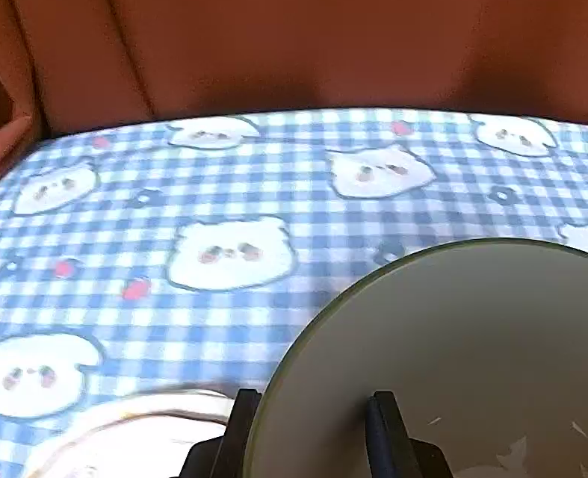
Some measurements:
Guess how far the point at (347, 77) is from the lens. Answer in cm.
Approx. 47.9cm.
Find the distance between the point at (556, 31) and the camera. Answer in cm.
Approx. 40.7cm.
what is distance of the point at (164, 331) to the camera
Answer in cm.
Approx. 31.4cm.
